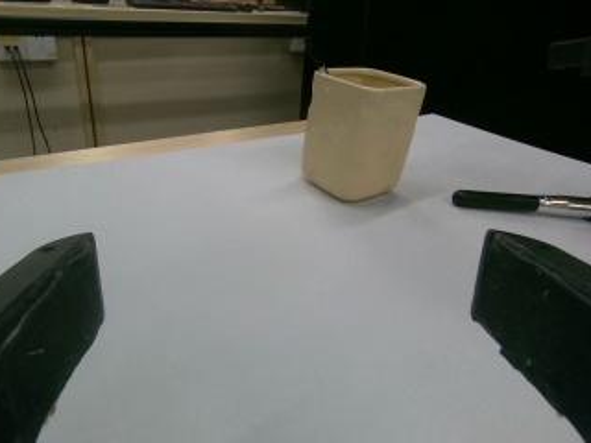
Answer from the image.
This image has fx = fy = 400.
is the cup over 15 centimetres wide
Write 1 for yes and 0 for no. 0
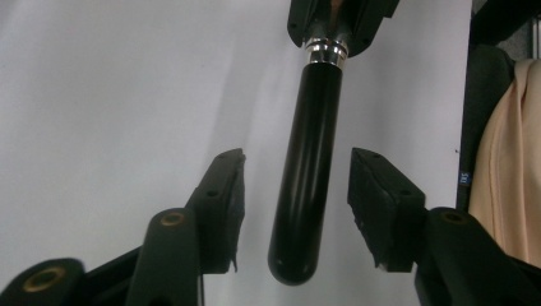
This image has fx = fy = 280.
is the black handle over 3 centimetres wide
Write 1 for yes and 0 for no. 0
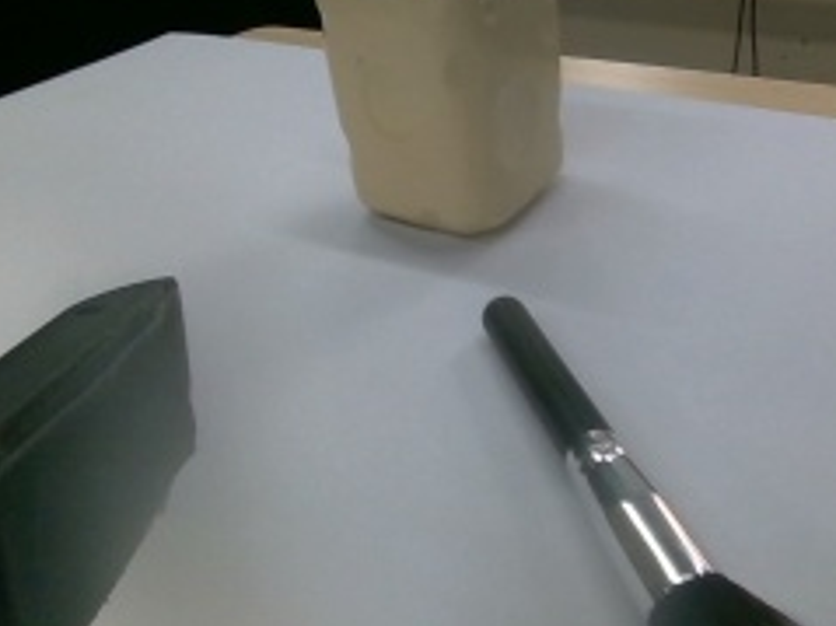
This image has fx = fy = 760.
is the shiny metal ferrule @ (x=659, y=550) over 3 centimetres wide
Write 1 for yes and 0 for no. 0
